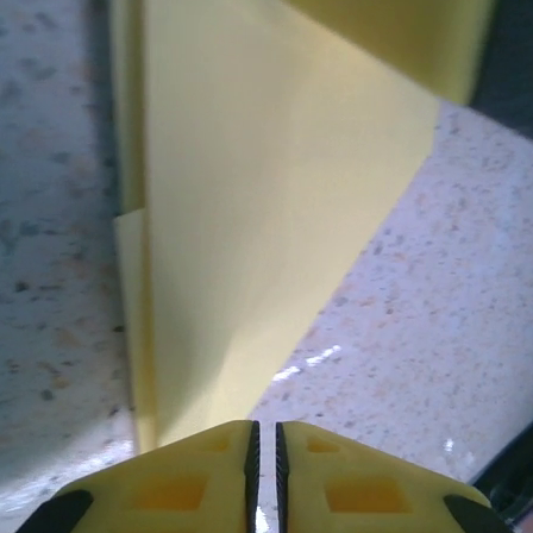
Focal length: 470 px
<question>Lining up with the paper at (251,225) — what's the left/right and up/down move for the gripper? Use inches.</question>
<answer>Correction is 0.2 inches left and 1.4 inches up.</answer>
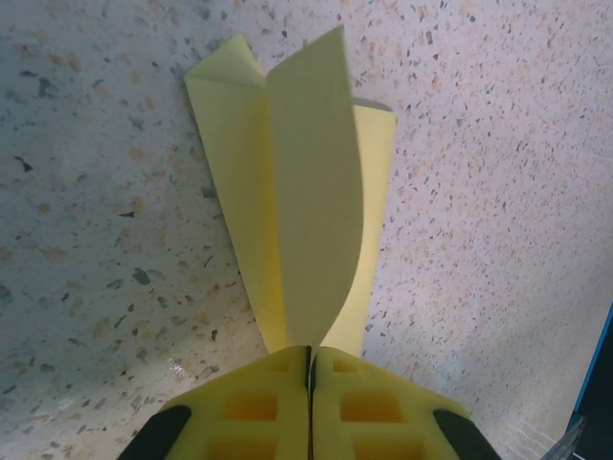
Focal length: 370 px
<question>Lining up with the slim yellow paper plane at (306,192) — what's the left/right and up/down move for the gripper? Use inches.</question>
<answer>Correction is 0.1 inches left and 1.6 inches up.</answer>
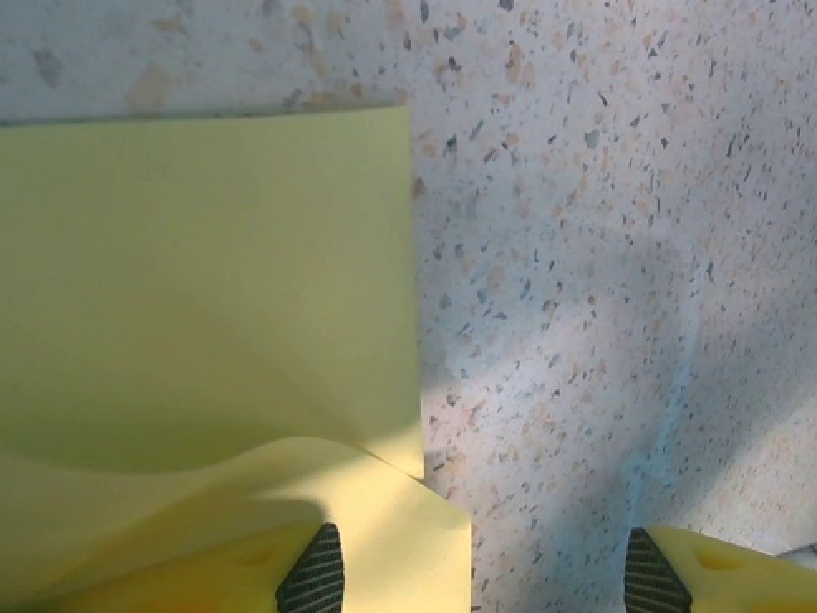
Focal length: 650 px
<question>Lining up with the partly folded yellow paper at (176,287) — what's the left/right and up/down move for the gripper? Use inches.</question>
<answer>Correction is 1.3 inches left and 1.7 inches up.</answer>
